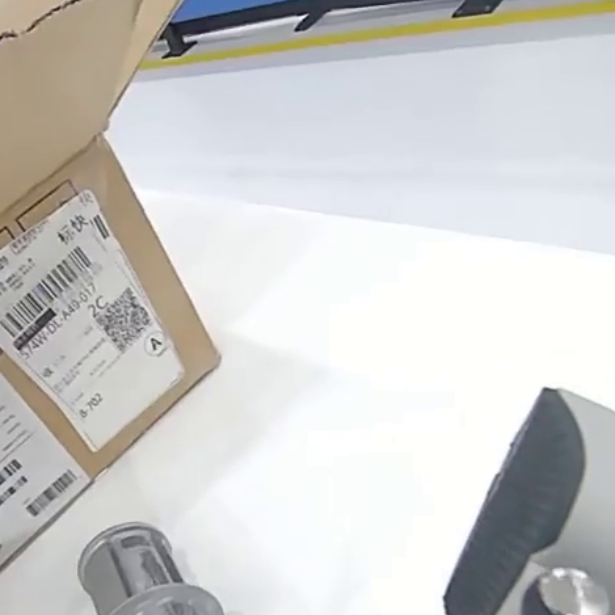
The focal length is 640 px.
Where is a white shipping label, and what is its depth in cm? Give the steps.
Position in the image: (62, 298)
Edges: (25, 366), (139, 285)
Span in the image = sqrt((139 - 25)^2 + (366 - 285)^2) = 140 px
True span: about 7.1 cm
Distance = focal length * true span / span in the image = 640 * 7.1 / 140 = 32.5 cm
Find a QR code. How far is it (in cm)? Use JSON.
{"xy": [119, 317], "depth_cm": 33.9}
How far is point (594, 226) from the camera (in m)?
1.22
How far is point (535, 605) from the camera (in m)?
0.07
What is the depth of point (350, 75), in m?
2.17
